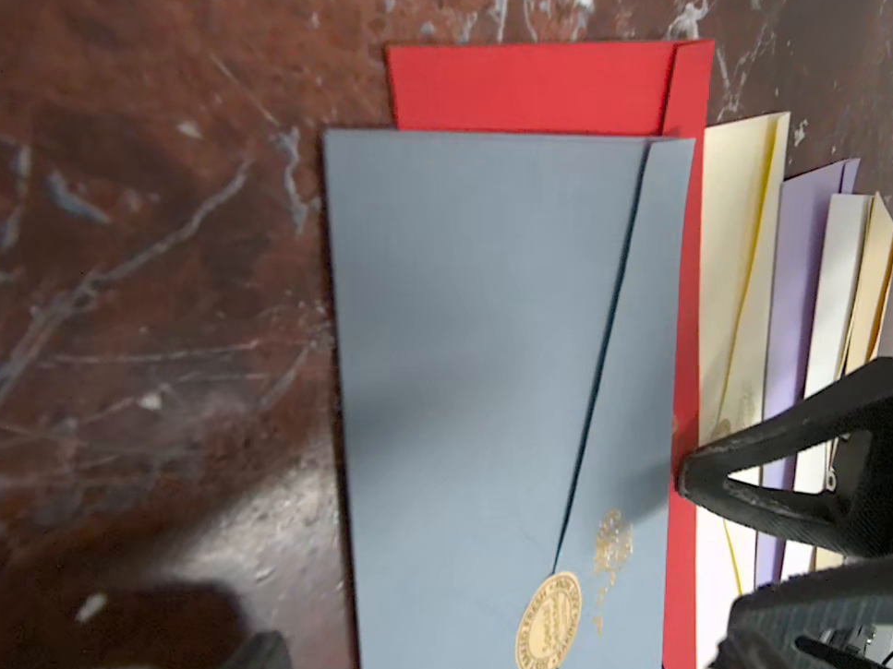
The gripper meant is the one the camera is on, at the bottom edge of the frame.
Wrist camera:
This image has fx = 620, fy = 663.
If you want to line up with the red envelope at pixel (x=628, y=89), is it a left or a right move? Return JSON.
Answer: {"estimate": "right"}
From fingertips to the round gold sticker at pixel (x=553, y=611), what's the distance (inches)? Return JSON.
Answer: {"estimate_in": 3}
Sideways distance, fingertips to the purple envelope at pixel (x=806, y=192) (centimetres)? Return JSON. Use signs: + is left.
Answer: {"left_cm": -13}
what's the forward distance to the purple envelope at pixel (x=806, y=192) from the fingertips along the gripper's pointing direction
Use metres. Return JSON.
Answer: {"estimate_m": 0.20}
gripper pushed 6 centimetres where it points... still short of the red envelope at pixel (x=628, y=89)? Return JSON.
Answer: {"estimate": true}
